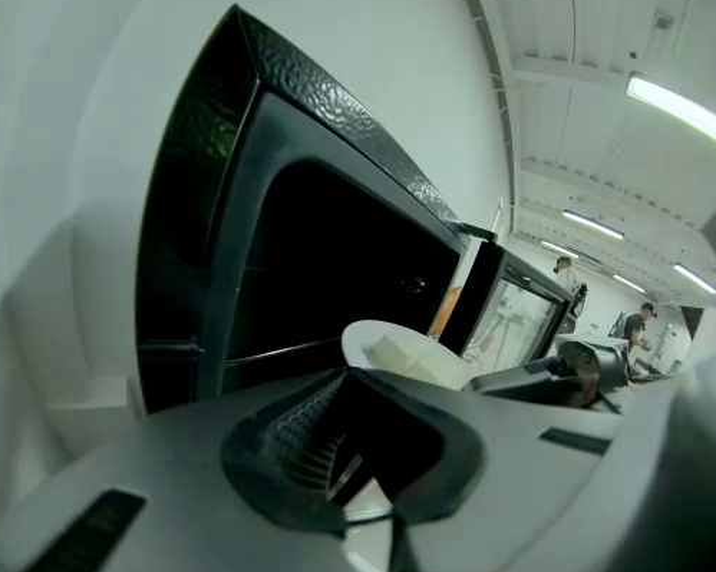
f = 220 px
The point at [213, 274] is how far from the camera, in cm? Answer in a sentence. Measured from the camera, the point at [213, 274] is 6.2 cm away.
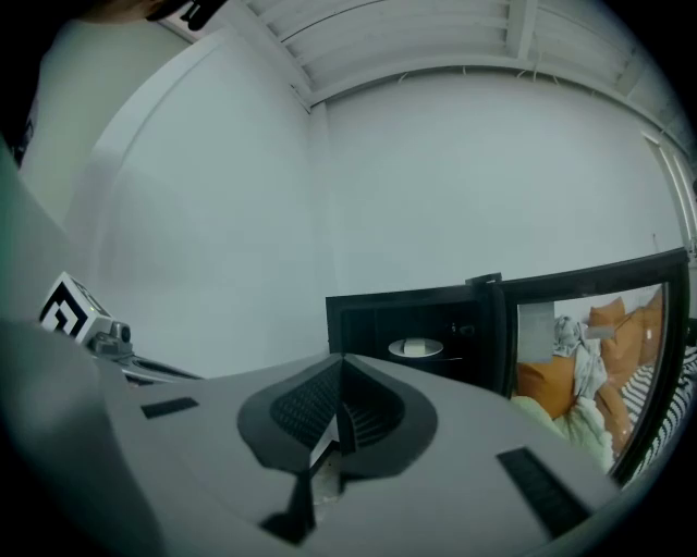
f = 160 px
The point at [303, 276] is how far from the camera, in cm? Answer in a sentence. Measured from the camera, the point at [303, 276] is 83.9 cm away.
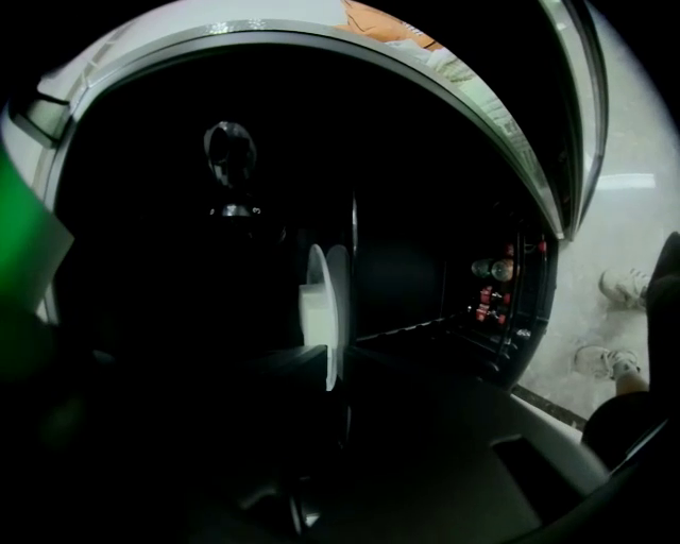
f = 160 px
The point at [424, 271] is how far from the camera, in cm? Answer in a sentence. Measured from the camera, the point at [424, 271] is 41.8 cm away.
